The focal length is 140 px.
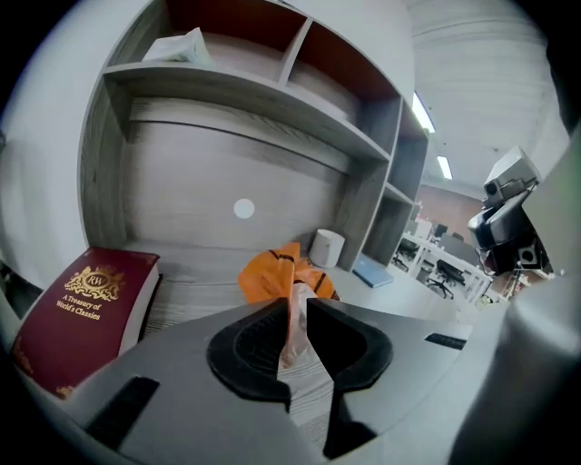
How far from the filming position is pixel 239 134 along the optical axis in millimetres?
252

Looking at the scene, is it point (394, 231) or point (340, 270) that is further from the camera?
point (394, 231)

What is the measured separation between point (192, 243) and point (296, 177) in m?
0.318

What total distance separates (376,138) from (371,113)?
103 millimetres

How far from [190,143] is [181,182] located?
0.276 ft

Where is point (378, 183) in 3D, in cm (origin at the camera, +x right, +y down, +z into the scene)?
(22.6, -13.2, 32.2)

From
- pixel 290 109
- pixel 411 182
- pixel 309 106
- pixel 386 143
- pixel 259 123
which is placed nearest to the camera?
pixel 309 106

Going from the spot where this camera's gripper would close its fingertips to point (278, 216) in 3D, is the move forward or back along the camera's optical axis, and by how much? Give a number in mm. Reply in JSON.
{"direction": "forward", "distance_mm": 260}

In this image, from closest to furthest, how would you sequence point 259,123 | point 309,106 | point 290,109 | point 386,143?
point 309,106 → point 290,109 → point 259,123 → point 386,143

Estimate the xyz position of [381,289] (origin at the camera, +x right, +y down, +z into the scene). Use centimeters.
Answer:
(25.2, 16.3, 33.8)

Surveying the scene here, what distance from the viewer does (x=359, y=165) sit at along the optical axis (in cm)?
37.5

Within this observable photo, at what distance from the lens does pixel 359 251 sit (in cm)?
36.7

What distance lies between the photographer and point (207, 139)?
0.754ft

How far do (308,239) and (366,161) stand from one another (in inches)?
11.86

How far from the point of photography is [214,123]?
0.711 feet

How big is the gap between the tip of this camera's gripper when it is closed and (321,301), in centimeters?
1.7

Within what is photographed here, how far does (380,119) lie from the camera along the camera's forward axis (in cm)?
29.5

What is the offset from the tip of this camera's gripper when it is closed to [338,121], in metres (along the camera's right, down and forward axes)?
(0.072, -0.254, 0.091)

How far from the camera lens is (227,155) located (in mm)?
262

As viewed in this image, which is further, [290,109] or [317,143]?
[317,143]

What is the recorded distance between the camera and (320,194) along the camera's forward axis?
1.309ft

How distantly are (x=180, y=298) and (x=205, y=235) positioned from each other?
176 mm

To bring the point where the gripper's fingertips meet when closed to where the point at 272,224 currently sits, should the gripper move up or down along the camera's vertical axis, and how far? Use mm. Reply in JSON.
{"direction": "up", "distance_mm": 74}

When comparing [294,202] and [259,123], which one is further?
[294,202]

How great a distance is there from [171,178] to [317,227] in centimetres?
41.4

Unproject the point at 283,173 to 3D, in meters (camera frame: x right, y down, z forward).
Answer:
(-0.025, -0.148, 0.330)

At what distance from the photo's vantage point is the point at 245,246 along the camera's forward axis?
0.362 meters
